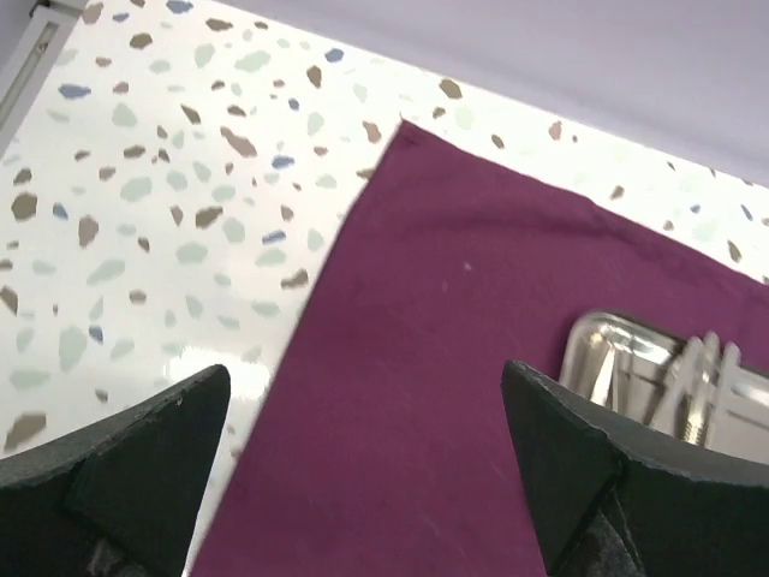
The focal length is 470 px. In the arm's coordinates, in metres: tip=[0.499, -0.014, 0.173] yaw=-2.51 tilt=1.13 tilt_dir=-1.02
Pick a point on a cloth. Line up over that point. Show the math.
Cloth: pixel (377, 471)
Spot straight below the gripper: (334, 398)
Offset right in the image ≈ 0.028 m
Offset up in the image ≈ -0.044 m
Image right, in the arm's axes = (cos(yaw), sin(yaw)) = (cos(-2.51), sin(-2.51)) = (-0.807, -0.590)
Image up, in the arm's axes = (-sin(yaw), cos(yaw)) = (0.590, -0.807)
Move = offset right × image right + offset up × image up = 0.028 × (-0.807, -0.590) + (-0.044) × (0.590, -0.807) = (-0.049, 0.019) m
Goal = tip + move = (0.499, -0.014) + (-0.049, 0.019) = (0.450, 0.005) m
Length of the move = √((-0.049)² + 0.019²) = 0.053 m
Lined up already (within 0.02 m)? 0.053 ≥ 0.02, so no
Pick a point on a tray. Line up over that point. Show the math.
Tray: pixel (644, 351)
Spot straight below the gripper: (334, 398)
Offset right in the image ≈ 0.226 m
Offset up in the image ≈ 0.036 m
Image right, in the arm's axes = (cos(yaw), sin(yaw)) = (cos(-2.51), sin(-2.51)) = (-0.807, -0.590)
Image up, in the arm's axes = (-sin(yaw), cos(yaw)) = (0.590, -0.807)
Move = offset right × image right + offset up × image up = 0.226 × (-0.807, -0.590) + 0.036 × (0.590, -0.807) = (-0.161, -0.162) m
Goal = tip + move = (0.499, -0.014) + (-0.161, -0.162) = (0.338, -0.176) m
Length of the move = √((-0.161)² + (-0.162)²) = 0.228 m
Lined up already (within 0.02 m)? 0.228 ≥ 0.02, so no
